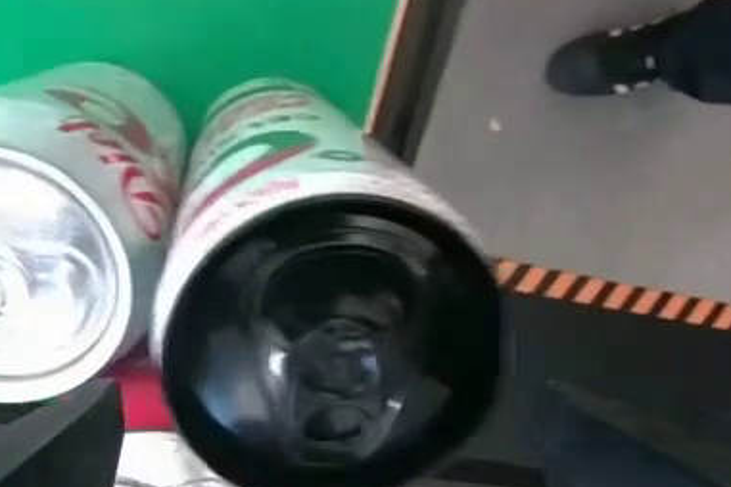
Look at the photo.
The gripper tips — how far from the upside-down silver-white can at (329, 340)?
21 mm
